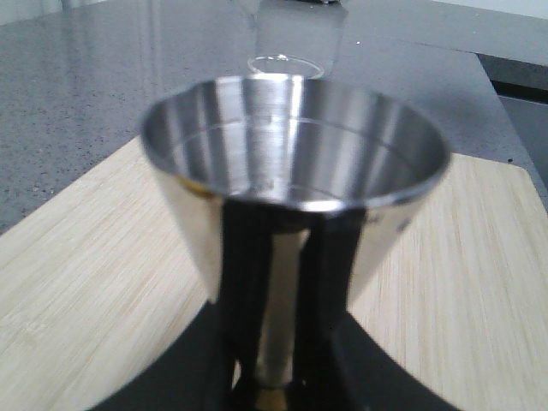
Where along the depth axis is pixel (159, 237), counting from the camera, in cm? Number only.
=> 21.3
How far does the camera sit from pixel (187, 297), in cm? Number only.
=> 18.3
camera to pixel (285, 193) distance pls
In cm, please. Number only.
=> 11.4
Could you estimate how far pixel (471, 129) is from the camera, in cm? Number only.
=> 42.7
